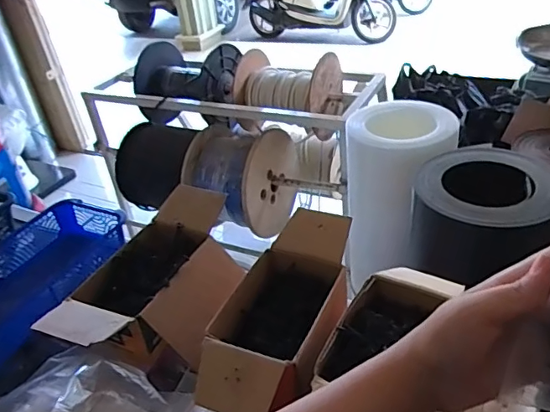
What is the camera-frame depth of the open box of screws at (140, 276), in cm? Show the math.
Edge pixels: (70, 341), (223, 194)
Actual span across the view ≈ 22.5 cm
Apparent span = √((223 − 70)² + (341 − 194)²) = 212 px
Focal length ≈ 510 px
Depth = focal length × actual span / apparent span = 510 × 22.5 / 212 = 54.1 cm
